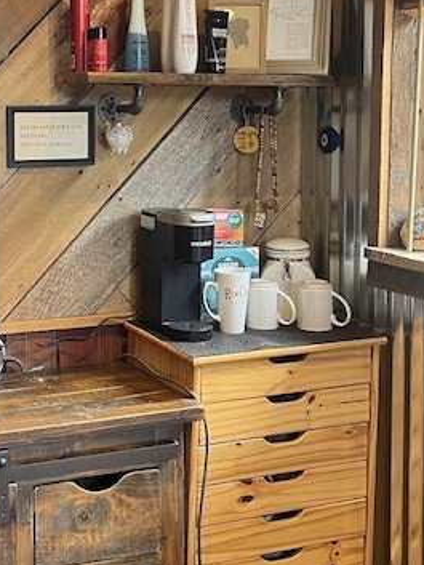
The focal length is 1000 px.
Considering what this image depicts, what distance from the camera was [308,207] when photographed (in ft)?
9.43

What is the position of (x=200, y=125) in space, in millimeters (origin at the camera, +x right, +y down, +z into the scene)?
(-31, -430, 2722)

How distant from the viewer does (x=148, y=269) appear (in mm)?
2612

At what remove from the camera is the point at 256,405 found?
2.41 metres

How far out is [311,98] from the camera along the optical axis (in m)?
2.81

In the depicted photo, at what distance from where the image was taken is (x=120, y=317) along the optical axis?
2.69 meters

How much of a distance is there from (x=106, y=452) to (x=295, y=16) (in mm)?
1224

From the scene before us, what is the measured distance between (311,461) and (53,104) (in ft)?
3.59

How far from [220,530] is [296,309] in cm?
59

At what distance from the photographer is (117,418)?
2.21 meters

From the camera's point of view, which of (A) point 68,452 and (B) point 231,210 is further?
(B) point 231,210

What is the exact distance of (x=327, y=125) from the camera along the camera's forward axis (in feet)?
8.97

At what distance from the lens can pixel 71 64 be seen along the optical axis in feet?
8.27

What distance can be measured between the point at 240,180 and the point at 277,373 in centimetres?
63

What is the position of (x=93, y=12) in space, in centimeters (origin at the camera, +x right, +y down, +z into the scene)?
(-31, -70, 254)

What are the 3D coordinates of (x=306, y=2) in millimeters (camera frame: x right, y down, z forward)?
(250, -739, 2609)

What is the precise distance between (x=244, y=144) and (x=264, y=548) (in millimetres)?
1054

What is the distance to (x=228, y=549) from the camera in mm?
2434

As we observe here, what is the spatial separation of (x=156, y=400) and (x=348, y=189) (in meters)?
0.81

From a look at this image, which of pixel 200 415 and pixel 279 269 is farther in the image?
pixel 279 269

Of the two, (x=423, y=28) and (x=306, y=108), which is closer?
(x=423, y=28)
